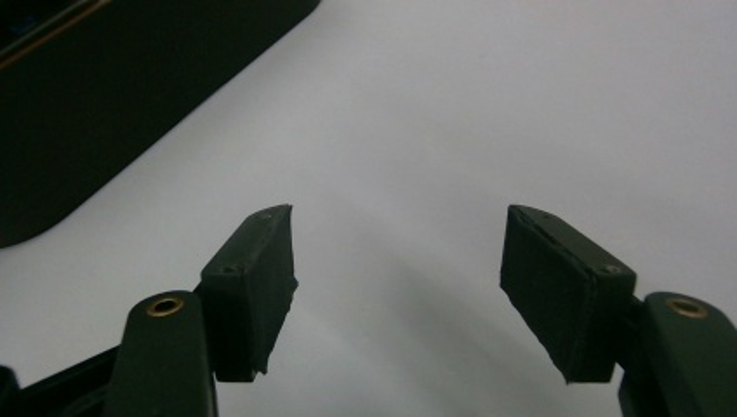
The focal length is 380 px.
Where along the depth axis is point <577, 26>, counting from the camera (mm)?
208 mm
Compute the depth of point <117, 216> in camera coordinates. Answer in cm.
17.4 cm
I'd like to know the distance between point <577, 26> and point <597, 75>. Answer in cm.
3.8 cm
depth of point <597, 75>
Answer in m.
0.190 m
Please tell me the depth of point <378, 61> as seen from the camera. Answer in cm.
20.8 cm
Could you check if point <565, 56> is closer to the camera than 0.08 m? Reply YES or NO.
NO
